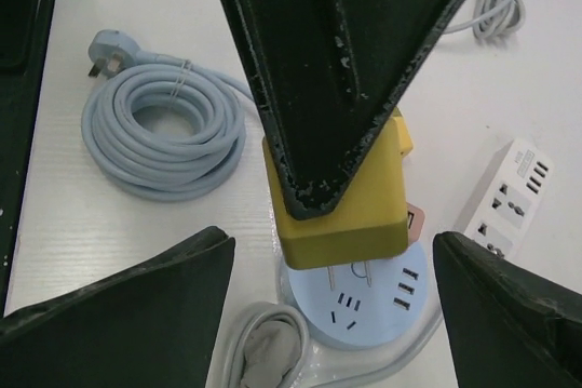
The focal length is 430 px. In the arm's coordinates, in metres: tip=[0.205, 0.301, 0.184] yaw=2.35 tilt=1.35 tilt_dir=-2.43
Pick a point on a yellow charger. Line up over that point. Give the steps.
Yellow charger: at (366, 228)
Going straight down, the gripper lands at: (331, 239)
Error right in the picture ≈ 0.004 m
Error up in the picture ≈ -0.004 m
Picture right, in the arm's axes = (cos(yaw), sin(yaw)) = (cos(2.35), sin(2.35)) = (-0.703, 0.711)
Picture up, in the arm's axes = (-sin(yaw), cos(yaw)) = (-0.711, -0.703)
Move = error right × picture right + error up × picture up = 0.004 × (-0.703, 0.711) + (-0.004) × (-0.711, -0.703) = (0.000, 0.006) m
Target = tip + move = (0.205, 0.301) + (0.000, 0.006) = (0.205, 0.307) m
Length of the move = √(0.000² + 0.006²) = 0.006 m
Lined up already (within 0.02 m)? 0.006 < 0.02, so yes
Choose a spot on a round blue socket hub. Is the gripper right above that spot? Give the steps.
Round blue socket hub: at (359, 306)
Going straight down, the gripper lands at: (331, 239)
Error right in the picture ≈ 0.061 m
Error up in the picture ≈ 0.007 m (as if seen from straight overhead; perspective puts the point's pixel below the landing spot)
Picture right, in the arm's axes = (cos(yaw), sin(yaw)) = (cos(2.35), sin(2.35)) = (-0.703, 0.711)
Picture up, in the arm's axes = (-sin(yaw), cos(yaw)) = (-0.711, -0.703)
Move = error right × picture right + error up × picture up = 0.061 × (-0.703, 0.711) + 0.007 × (-0.711, -0.703) = (-0.048, 0.038) m
Target = tip + move = (0.205, 0.301) + (-0.048, 0.038) = (0.157, 0.339) m
Length of the move = √((-0.048)² + 0.038²) = 0.061 m
Lined up (within 0.02 m)? 0.061 ≥ 0.02, so no
